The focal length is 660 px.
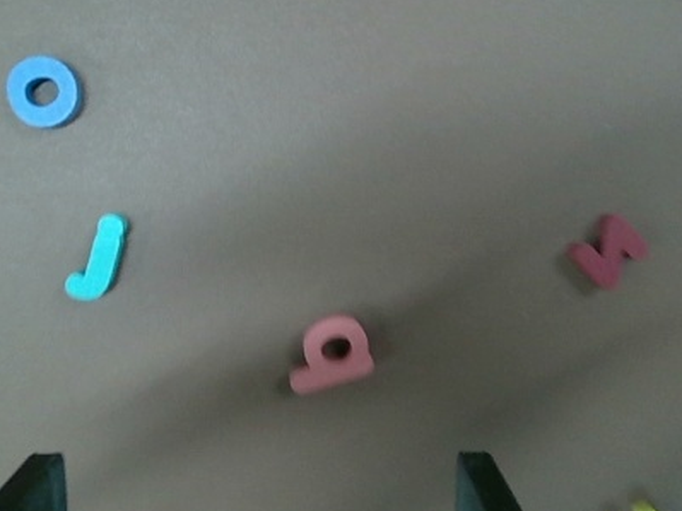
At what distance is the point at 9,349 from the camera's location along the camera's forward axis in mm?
245

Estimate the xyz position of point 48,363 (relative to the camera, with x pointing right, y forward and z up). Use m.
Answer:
(-0.111, 0.248, -0.041)

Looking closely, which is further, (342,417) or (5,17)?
(342,417)

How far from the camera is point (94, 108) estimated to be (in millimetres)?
237

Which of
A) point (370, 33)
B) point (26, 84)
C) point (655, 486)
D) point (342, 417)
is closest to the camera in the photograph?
point (26, 84)

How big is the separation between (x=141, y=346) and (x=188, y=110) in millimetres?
92

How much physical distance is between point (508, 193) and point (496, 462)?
0.361 feet

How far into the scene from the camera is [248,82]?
0.24 m

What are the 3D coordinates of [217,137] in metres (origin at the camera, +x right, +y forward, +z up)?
(-0.047, 0.245, 0.045)

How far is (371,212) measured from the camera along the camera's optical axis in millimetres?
258

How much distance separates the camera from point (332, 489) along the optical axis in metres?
0.27

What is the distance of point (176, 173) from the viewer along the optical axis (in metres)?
0.24

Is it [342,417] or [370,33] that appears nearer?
[370,33]

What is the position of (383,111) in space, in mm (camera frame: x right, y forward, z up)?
(16, 253, 55)

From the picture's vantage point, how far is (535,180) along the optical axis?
26.5 centimetres

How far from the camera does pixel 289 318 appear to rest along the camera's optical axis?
0.26 meters

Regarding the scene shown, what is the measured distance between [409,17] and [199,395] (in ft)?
0.55

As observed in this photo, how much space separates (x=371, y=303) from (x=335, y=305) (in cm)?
1.4

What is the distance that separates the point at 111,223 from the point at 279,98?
0.254 feet

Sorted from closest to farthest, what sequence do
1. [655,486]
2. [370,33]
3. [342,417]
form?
[370,33] < [342,417] < [655,486]

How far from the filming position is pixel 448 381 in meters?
0.27

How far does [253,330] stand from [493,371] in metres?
0.10

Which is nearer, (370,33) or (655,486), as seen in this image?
(370,33)
